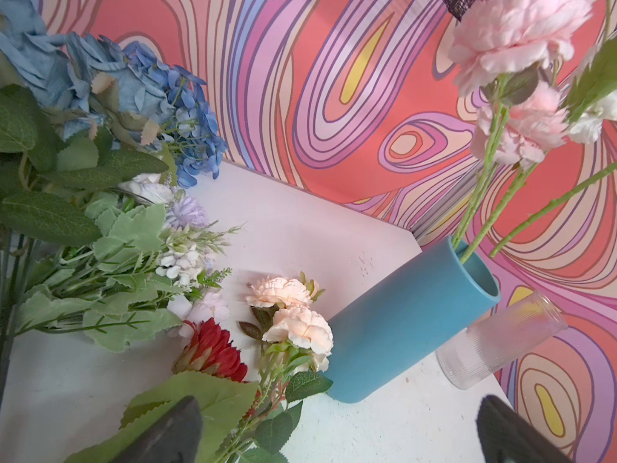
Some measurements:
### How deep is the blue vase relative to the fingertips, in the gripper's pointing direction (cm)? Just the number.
15.4

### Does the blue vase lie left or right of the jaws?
right

